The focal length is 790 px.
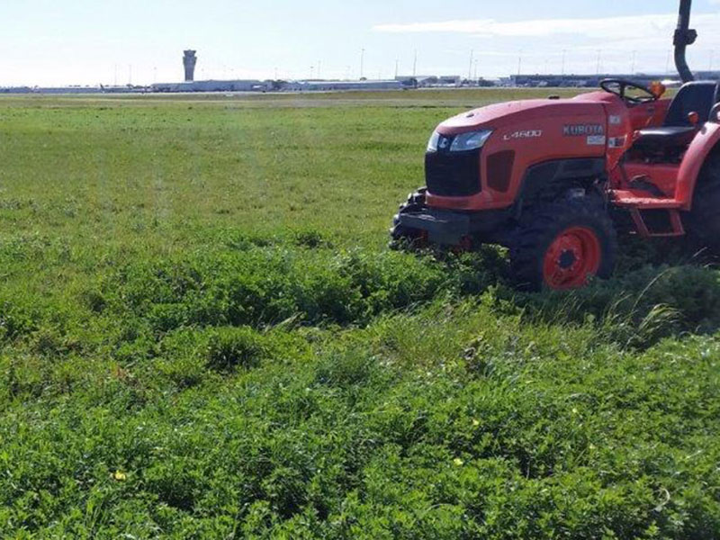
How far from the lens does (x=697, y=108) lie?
8.45m

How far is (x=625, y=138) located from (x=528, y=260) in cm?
187

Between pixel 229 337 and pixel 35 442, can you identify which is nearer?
pixel 35 442

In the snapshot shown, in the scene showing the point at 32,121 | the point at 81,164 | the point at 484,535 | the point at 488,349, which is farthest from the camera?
the point at 32,121

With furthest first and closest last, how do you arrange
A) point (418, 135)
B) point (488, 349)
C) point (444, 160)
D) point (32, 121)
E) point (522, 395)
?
point (32, 121) > point (418, 135) > point (444, 160) > point (488, 349) > point (522, 395)

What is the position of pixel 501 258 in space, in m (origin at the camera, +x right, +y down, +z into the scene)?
(1.33, -0.11, 7.45)

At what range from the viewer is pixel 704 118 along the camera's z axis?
8.39 meters

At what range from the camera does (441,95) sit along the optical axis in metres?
75.2

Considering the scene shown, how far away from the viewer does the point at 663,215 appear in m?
7.80

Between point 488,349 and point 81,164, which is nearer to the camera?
point 488,349

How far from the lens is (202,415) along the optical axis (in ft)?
13.5

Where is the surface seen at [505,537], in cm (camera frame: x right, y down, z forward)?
(59, 110, 325)

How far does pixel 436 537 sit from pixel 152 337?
10.5 feet

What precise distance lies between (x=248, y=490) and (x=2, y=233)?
7.42 m

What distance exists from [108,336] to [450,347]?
2.49 m

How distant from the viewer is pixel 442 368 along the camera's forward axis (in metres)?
4.94

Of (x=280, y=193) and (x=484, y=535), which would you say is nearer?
(x=484, y=535)

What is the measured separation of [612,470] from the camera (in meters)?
3.68

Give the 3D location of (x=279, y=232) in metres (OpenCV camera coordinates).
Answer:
(-0.91, -0.42, 8.97)

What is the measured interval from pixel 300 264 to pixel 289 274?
0.29 meters

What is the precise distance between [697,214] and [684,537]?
17.0 feet

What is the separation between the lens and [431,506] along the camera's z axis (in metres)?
3.37

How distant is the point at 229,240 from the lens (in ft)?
27.1
